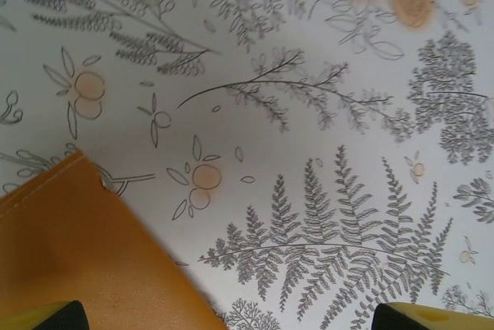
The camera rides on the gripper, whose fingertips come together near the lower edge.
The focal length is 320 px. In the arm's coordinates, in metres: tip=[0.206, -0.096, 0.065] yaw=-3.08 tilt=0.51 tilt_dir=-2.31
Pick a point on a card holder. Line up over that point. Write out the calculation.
Card holder: pixel (61, 238)
Where the gripper would land: (195, 262)
Offset right in the image ≈ -0.052 m
Offset up in the image ≈ 0.017 m
Image right, in the arm's axes = (cos(yaw), sin(yaw)) = (cos(-3.08), sin(-3.08)) = (-0.998, -0.062)
Image up, in the arm's axes = (-sin(yaw), cos(yaw)) = (0.062, -0.998)
Move = offset right × image right + offset up × image up = -0.052 × (-0.998, -0.062) + 0.017 × (0.062, -0.998) = (0.053, -0.014) m
Goal = tip + move = (0.206, -0.096) + (0.053, -0.014) = (0.259, -0.110) m
Distance to move = √(0.053² + (-0.014)²) = 0.055 m
Lined up before the move (within 0.02 m)? 0.055 ≥ 0.02, so no
